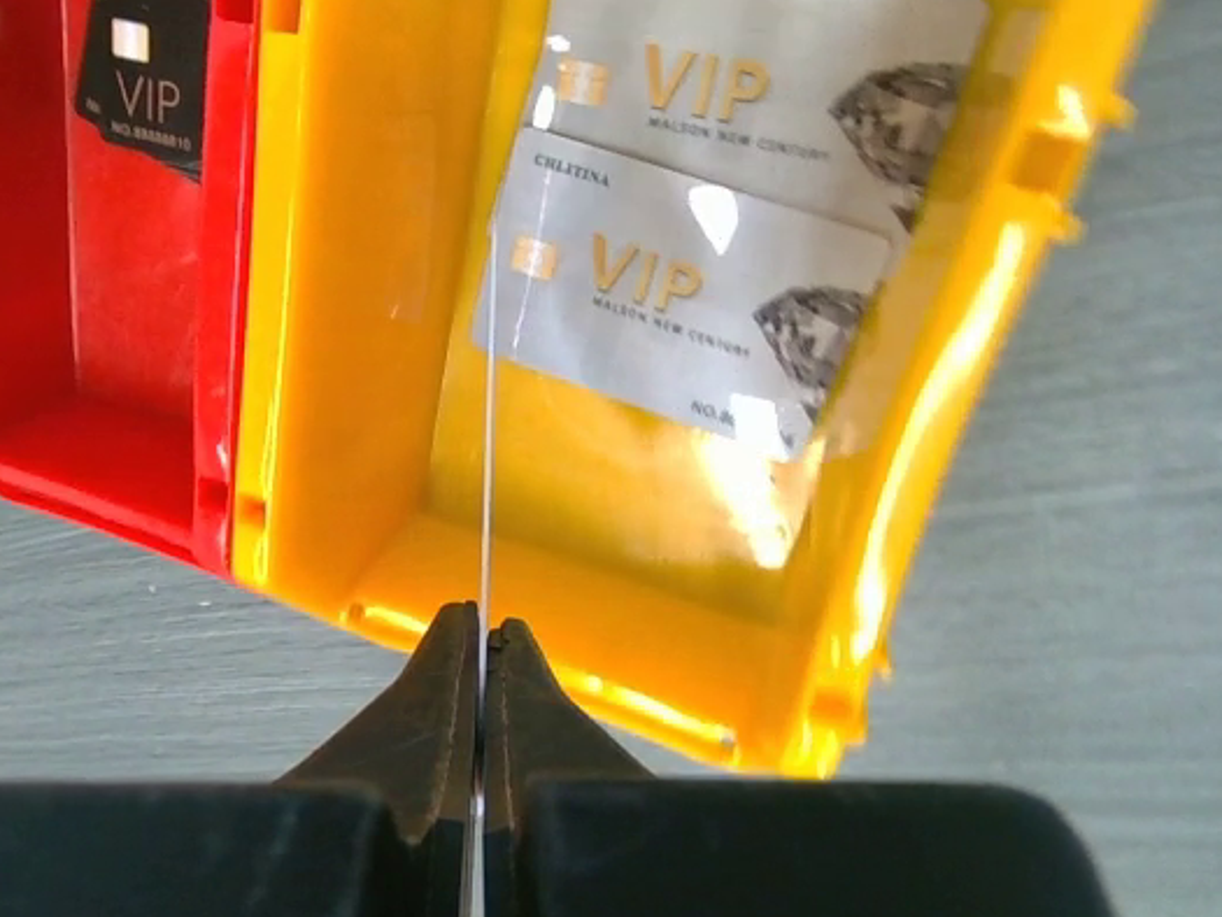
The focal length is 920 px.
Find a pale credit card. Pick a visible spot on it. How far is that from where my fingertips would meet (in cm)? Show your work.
Where the fingertips would meet: at (482, 628), depth ≈ 14.9 cm
Pale credit card: at (678, 296), depth ≈ 20.9 cm
Ahead = object depth − fingertip depth = 20.9 − 14.9 = 6.0 cm
Right of the fingertips ≈ 4.4 cm
Down from the fingertips ≈ -6.9 cm
Total distance = √(ahead² + right² + down²) = √(6.0² + 4.4² + (-6.9)²) = 10.1 cm
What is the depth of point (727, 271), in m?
0.20
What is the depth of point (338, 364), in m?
0.18
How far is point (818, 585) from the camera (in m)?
0.18
